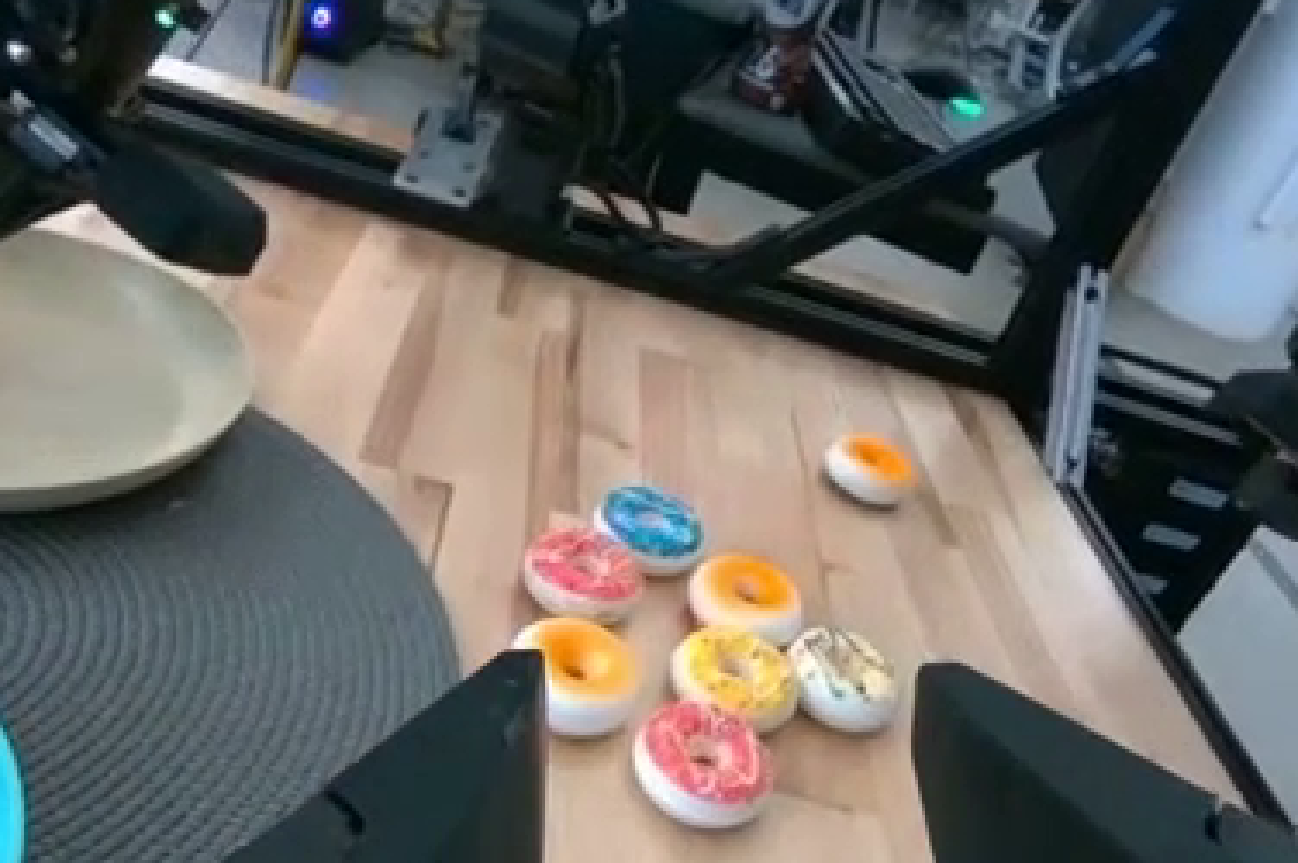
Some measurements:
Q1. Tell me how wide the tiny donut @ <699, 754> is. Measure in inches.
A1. 1.8 inches

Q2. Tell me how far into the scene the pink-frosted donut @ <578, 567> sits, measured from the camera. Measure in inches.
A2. 17.1 inches

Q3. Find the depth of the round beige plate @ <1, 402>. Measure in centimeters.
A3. 42.4 centimeters

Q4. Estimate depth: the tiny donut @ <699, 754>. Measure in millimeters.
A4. 369 millimeters

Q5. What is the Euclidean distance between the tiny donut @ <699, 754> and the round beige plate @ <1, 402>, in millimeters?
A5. 295 millimeters

